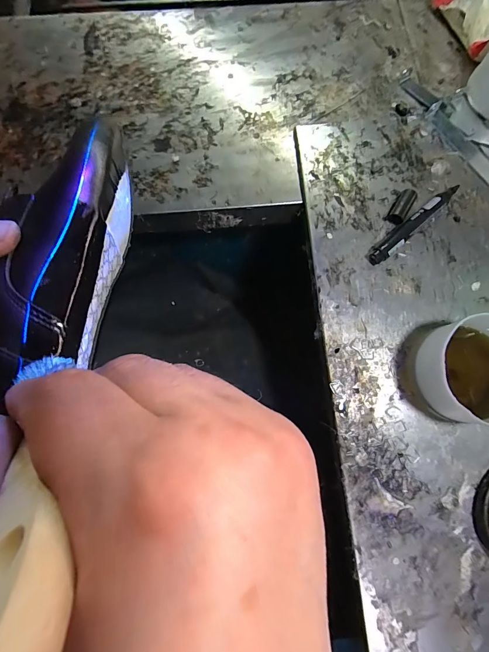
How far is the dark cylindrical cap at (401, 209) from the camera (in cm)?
34.5
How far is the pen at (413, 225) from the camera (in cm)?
33.8
